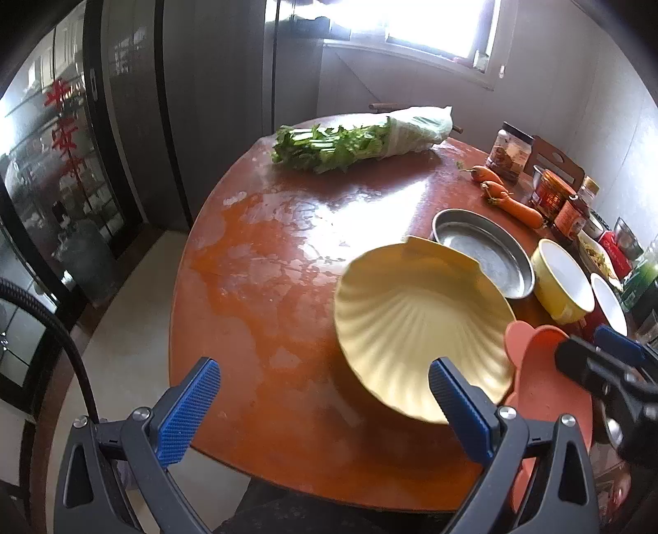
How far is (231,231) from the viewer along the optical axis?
23.8cm

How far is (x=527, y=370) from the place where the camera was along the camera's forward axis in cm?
15.6

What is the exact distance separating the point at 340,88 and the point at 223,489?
185.4cm

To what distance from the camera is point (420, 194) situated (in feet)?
1.074

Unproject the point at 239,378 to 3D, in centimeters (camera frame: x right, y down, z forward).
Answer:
(-5.9, 6.1, 15.4)

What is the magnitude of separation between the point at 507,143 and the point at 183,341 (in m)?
0.718

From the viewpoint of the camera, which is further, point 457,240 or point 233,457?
point 457,240

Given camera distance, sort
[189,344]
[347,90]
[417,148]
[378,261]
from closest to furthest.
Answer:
1. [189,344]
2. [378,261]
3. [417,148]
4. [347,90]

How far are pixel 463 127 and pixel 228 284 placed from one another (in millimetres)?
1472

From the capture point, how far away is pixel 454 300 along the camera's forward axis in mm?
198

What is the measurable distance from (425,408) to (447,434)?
35mm

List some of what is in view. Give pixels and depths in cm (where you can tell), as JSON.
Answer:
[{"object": "dark metal plate", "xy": [481, 255], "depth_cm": 26.1}, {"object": "pink plate", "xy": [543, 370]}, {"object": "yellow bowl", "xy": [564, 284]}, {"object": "yellow shell-shaped plate", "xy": [420, 325], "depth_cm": 18.5}, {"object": "round wooden table", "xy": [267, 288], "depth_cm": 20.1}]

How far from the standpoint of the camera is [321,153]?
290mm

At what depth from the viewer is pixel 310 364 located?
167mm

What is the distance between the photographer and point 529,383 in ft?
0.508

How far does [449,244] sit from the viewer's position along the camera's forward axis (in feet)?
0.862

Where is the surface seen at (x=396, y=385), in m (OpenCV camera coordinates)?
(0.045, 0.064, 0.151)

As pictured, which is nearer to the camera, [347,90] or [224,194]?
[224,194]
